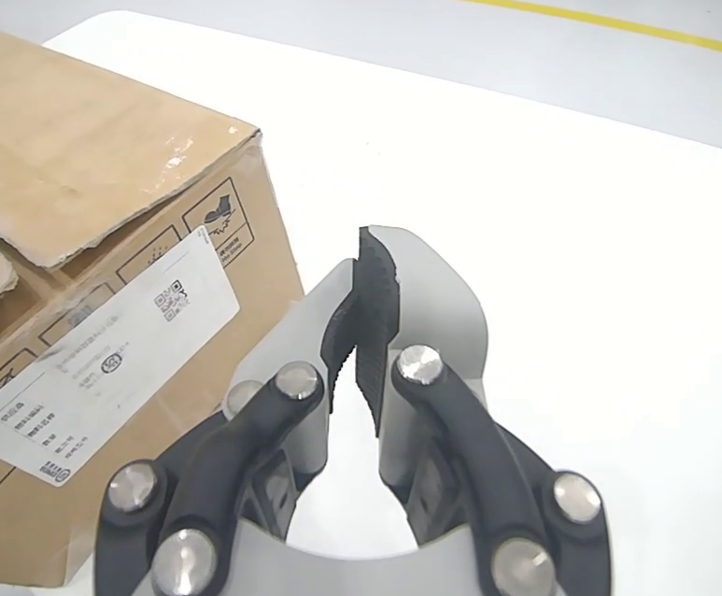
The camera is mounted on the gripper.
Relative to the point at x=610, y=341, the point at x=460, y=108 is further back by 16.7 centimeters.
Checking the point at x=257, y=544 against the point at x=638, y=395, the farther from the camera turns out to be the point at x=638, y=395.
Comparing the point at x=243, y=592 and the point at x=114, y=284, the smaller distance from the camera belongs to the point at x=243, y=592.
The camera sees the point at x=324, y=13 at a depth of 198.3 centimeters.
As the crow flies, the point at x=610, y=341 to the point at x=324, y=13 is 216.7 centimeters.
The distance from the point at x=257, y=544 to the point at x=114, y=284 is 16.8 centimeters.
